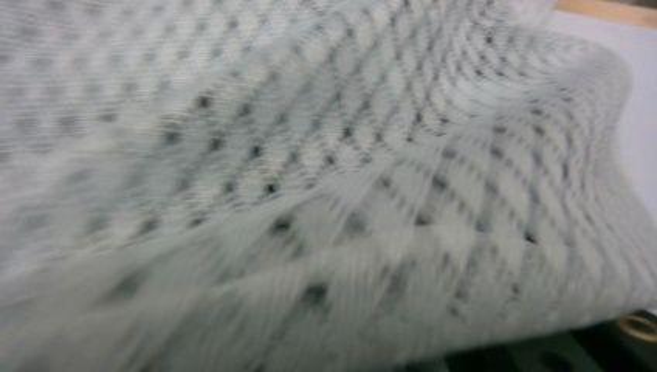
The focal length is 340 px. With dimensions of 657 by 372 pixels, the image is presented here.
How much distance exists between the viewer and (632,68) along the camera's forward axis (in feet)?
0.719

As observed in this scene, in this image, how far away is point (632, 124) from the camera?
18.3 centimetres

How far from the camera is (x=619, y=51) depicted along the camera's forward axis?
0.759 ft

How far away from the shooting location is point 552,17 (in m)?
0.262

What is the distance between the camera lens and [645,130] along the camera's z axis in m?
0.181

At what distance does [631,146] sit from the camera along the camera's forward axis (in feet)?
0.564

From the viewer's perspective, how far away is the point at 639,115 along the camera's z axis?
0.189 m
